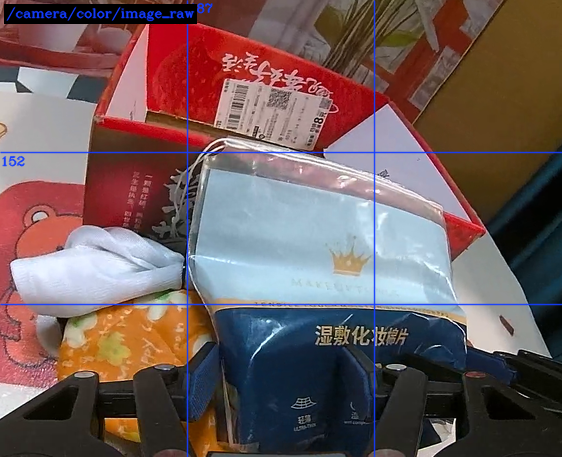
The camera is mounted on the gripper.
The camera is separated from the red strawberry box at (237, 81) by 377 millimetres.
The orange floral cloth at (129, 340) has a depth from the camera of 166 millimetres.
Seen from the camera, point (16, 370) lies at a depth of 157 millimetres.
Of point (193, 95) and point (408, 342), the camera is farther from point (193, 95).
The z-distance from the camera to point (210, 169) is 172 millimetres.
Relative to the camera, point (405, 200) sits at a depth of 201 millimetres.
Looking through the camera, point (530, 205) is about 672 millimetres away.
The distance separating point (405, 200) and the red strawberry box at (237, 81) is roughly 257 millimetres.
